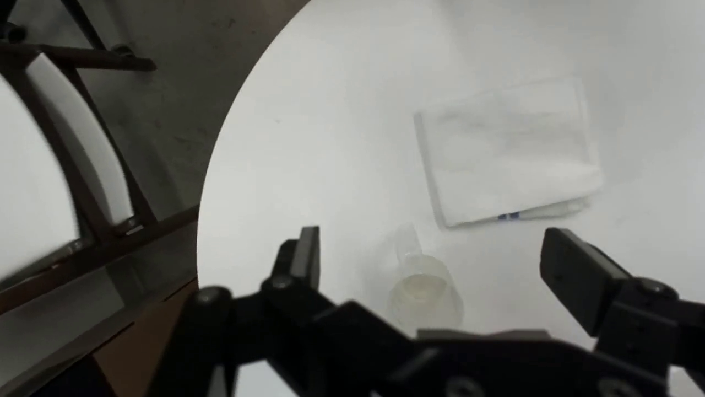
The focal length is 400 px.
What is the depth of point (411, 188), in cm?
50.4
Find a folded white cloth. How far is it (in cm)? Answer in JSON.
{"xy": [506, 154], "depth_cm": 46.0}
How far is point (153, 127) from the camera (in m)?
1.431
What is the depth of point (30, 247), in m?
0.730
